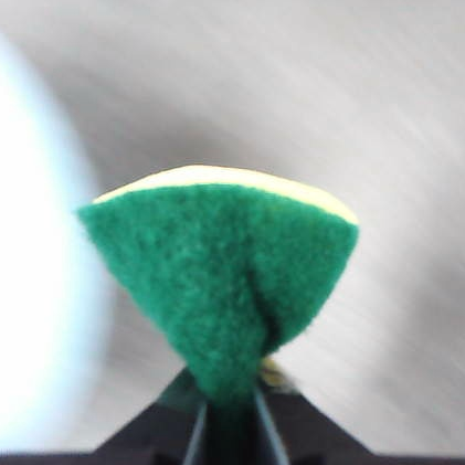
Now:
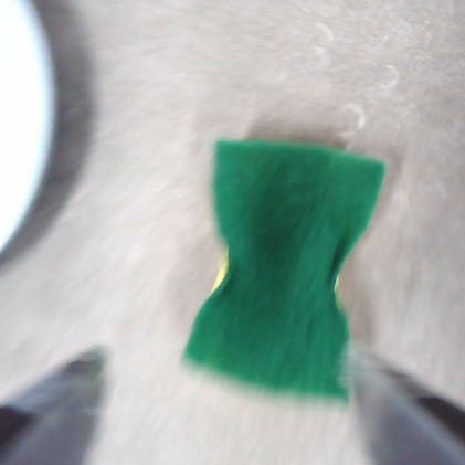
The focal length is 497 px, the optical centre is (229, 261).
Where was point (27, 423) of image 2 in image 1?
on the gripper
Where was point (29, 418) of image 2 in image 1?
on the gripper
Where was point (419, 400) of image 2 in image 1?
on the gripper
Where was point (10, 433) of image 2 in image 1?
on the gripper
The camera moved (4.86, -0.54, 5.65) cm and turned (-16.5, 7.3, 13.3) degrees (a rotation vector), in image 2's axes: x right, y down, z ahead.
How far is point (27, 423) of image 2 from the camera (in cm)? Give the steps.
In image 1: it moves with the camera, so can't triangulate
Depth ≈ 8.9 cm
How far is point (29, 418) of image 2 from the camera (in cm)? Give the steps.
In image 1: it moves with the camera, so can't triangulate
Depth ≈ 9.0 cm
